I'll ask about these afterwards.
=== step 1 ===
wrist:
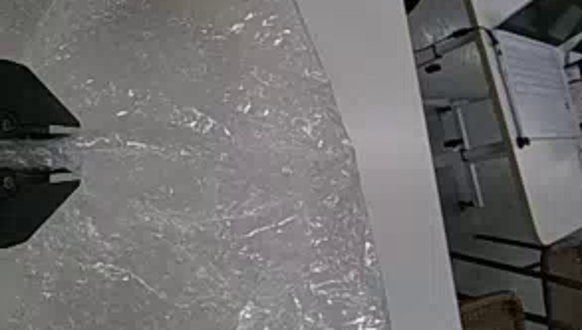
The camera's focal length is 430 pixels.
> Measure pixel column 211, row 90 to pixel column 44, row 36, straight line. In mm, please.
111 millimeters
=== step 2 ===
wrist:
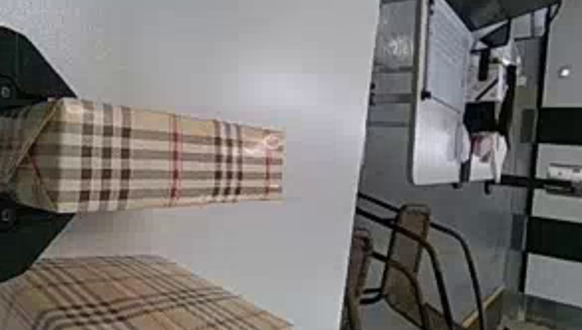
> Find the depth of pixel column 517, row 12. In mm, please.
1181 millimeters
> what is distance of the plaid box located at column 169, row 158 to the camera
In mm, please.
138 millimeters
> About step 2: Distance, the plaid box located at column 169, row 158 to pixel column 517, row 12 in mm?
1286 millimeters
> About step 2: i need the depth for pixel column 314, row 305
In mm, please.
447 millimeters
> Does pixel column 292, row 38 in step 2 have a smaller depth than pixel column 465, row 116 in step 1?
yes
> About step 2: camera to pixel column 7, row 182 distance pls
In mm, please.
117 millimeters
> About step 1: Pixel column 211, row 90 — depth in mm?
303 millimeters
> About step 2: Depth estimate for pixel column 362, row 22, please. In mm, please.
484 millimeters
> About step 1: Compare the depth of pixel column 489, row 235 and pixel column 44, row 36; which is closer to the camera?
pixel column 44, row 36
